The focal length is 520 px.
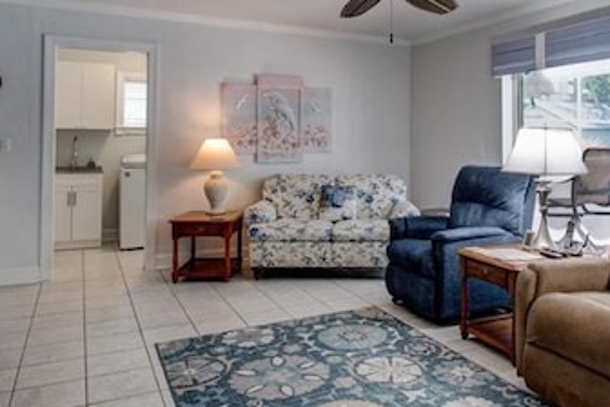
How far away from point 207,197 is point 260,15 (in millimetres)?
1736

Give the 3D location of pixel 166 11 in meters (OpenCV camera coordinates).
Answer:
(-1.23, -1.73, 4.66)

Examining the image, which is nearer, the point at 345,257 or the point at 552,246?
the point at 552,246

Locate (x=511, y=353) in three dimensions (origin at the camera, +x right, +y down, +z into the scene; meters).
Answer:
(1.14, 0.81, 2.88)

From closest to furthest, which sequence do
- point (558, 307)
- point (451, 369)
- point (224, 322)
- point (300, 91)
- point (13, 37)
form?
point (558, 307) → point (451, 369) → point (224, 322) → point (13, 37) → point (300, 91)

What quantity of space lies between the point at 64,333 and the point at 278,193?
2160 millimetres

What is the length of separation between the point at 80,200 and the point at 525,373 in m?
5.02

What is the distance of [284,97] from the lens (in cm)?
523

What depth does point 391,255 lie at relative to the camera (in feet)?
12.5

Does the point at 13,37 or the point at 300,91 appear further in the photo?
the point at 300,91

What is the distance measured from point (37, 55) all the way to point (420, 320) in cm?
371

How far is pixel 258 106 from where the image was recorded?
5163 millimetres

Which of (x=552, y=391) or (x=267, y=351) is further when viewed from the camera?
(x=267, y=351)

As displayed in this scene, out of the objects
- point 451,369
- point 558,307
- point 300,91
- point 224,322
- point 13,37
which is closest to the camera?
point 558,307

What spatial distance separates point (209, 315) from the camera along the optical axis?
378 centimetres

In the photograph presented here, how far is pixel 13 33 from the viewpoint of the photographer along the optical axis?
441cm

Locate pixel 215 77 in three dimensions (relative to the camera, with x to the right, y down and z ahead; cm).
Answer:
(-84, -122, 500)

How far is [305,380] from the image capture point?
2734mm

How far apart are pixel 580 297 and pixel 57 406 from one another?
2.41m

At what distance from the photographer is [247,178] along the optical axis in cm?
527

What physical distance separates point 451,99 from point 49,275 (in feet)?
13.1

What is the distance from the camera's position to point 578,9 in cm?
369

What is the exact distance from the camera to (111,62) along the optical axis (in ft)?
20.0
